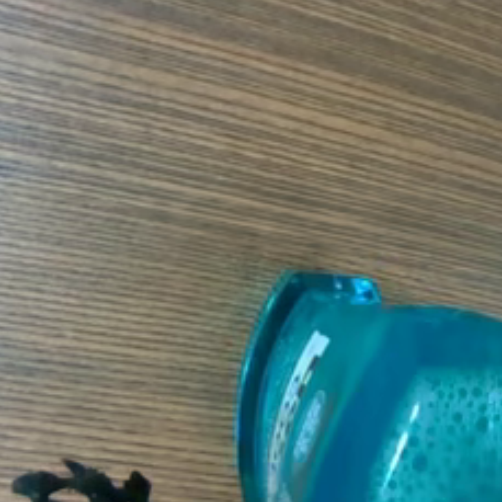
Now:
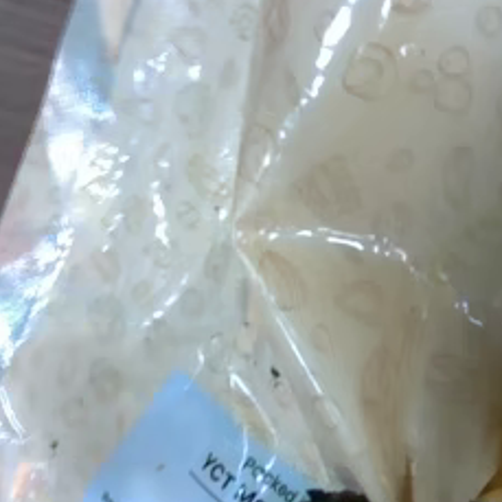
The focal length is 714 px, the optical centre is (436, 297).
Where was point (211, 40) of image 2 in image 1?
out of view
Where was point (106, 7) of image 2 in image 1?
out of view
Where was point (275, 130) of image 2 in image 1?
out of view
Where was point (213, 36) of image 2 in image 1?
out of view
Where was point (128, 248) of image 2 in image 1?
out of view
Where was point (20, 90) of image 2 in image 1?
out of view
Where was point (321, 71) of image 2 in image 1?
out of view
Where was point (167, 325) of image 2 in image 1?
out of view
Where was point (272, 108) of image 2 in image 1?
out of view
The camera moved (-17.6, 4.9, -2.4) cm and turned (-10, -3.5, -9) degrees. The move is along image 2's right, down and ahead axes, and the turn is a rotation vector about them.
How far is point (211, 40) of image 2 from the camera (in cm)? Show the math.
Same point in image 1: out of view, so can't triangulate
Depth by eye ≈ 17.9 cm
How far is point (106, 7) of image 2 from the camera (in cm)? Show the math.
Same point in image 1: out of view, so can't triangulate
Depth by eye ≈ 18.0 cm
